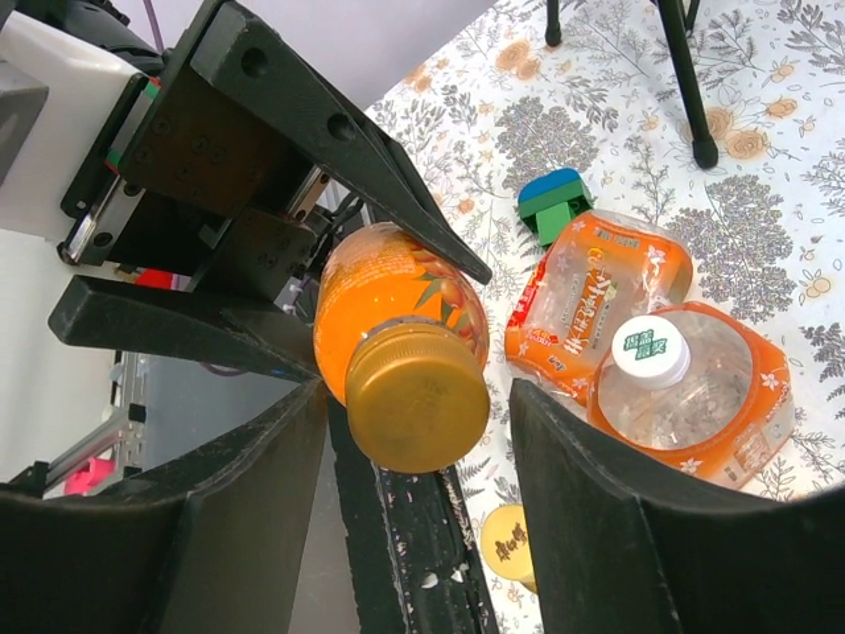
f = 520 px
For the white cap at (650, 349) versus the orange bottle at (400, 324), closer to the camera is the orange bottle.
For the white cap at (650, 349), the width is 3.3 centimeters.
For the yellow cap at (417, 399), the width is 3.8 centimeters.
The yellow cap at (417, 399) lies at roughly 13.8 centimeters from the camera.
